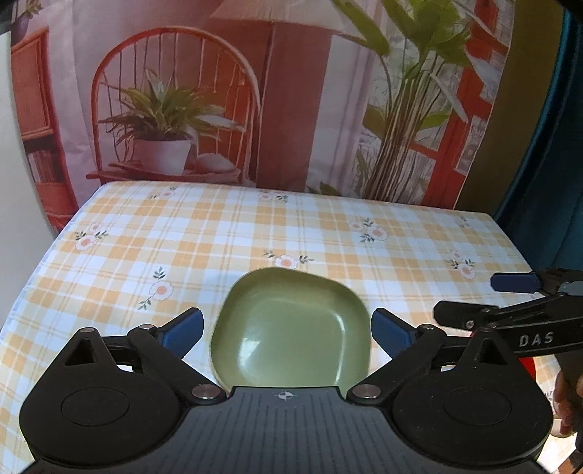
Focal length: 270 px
### Depth of point <489, 335> from the viewer?
75 millimetres

### Depth-wise, which is further back, point <398, 44> or point <353, 456>?
point <398, 44>

### How far is it from point <489, 335> over to point <247, 199>?
449 millimetres

### closer to camera: point <383, 134> or point <173, 213>?
point <173, 213>

### Looking at this photo, what's the depth of point <247, 199>?
485 millimetres

### Report the depth value at point <242, 82>.
454 millimetres

### Can you measure point <353, 456> to point <173, 213>?
453 millimetres

